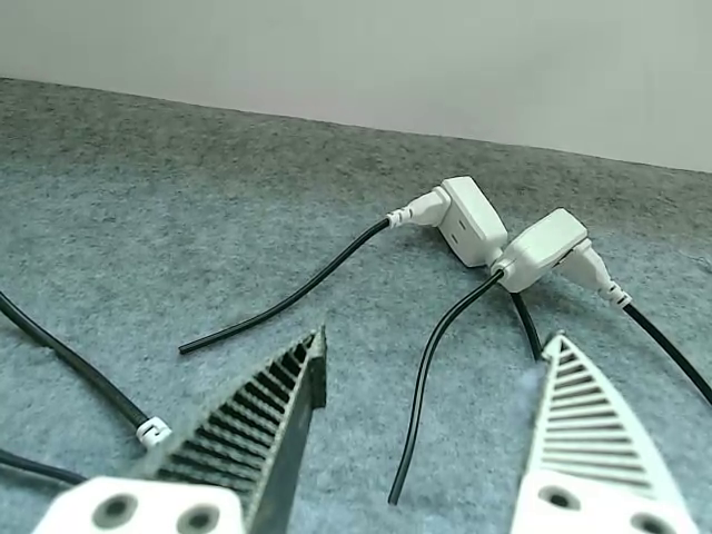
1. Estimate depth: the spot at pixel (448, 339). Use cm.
24.2 cm.
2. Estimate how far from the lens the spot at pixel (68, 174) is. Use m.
0.299 m.
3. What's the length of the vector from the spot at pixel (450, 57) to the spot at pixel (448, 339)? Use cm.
22.5 cm.
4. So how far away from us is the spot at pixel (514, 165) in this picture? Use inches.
14.9 in.
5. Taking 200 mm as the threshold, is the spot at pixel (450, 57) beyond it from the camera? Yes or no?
Yes.
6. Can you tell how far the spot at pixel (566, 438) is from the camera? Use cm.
9.6 cm.
